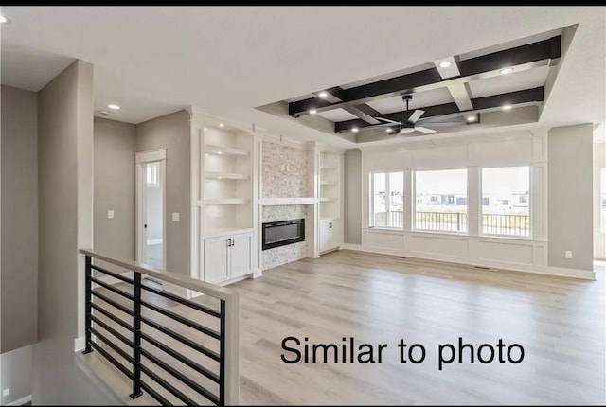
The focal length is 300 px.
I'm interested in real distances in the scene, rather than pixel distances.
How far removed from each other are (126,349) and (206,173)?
8.33ft

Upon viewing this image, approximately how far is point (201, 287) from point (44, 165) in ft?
9.57

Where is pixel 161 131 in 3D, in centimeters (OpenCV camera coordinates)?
(-217, -111, 463)

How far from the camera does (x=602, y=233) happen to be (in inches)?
261

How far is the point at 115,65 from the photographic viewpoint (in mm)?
2803

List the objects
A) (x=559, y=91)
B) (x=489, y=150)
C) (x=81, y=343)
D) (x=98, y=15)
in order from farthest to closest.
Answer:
(x=489, y=150) → (x=559, y=91) → (x=81, y=343) → (x=98, y=15)

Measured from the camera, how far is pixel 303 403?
67 cm

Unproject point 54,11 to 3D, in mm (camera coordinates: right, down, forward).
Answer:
(-1629, -1256, 1982)

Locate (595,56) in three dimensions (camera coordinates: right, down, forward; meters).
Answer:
(2.46, -1.24, 2.55)

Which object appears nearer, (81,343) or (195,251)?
(81,343)

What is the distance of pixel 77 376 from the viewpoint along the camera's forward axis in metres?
2.09

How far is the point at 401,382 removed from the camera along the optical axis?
0.94 m

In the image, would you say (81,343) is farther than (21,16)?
Yes

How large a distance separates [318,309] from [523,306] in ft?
8.29

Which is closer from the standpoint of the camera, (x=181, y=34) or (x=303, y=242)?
(x=181, y=34)

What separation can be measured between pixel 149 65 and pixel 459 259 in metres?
6.20

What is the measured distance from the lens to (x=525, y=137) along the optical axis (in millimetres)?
5469

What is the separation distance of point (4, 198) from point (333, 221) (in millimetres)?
5825

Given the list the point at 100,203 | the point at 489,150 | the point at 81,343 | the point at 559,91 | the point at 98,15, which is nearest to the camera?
the point at 98,15

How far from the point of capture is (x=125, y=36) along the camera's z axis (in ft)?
7.51

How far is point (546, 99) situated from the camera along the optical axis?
3832 millimetres

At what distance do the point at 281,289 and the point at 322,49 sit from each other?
3.27 meters

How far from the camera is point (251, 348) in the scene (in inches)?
109
